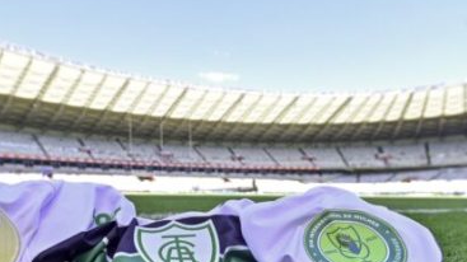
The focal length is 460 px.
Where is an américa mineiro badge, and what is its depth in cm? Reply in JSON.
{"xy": [354, 244], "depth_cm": 35.0}
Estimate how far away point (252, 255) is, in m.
0.375
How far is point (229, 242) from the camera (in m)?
0.379
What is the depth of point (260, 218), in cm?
37.5
